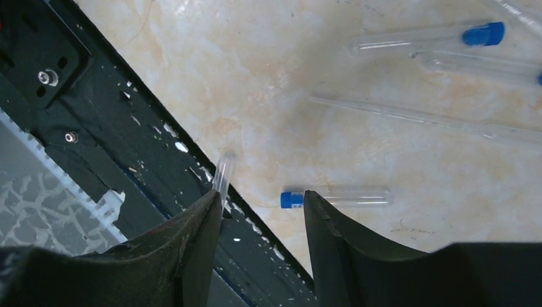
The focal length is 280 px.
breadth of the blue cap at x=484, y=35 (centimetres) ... 1.1
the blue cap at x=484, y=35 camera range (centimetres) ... 15.4
